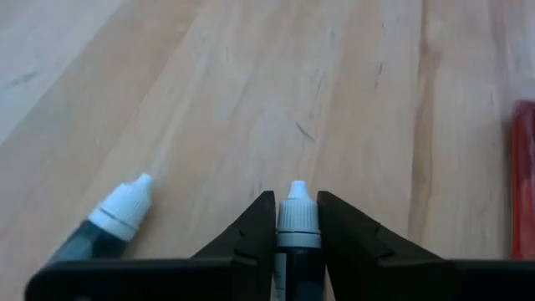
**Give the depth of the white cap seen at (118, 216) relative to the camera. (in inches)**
Approximately 3.9 inches.

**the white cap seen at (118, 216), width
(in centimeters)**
I'd say 1.5 centimeters.

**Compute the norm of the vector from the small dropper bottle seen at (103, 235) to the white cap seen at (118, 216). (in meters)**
It comes to 0.008 meters.

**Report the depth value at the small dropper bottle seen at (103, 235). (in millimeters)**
It's 95 millimeters away.

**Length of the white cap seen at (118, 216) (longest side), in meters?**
0.026 meters.

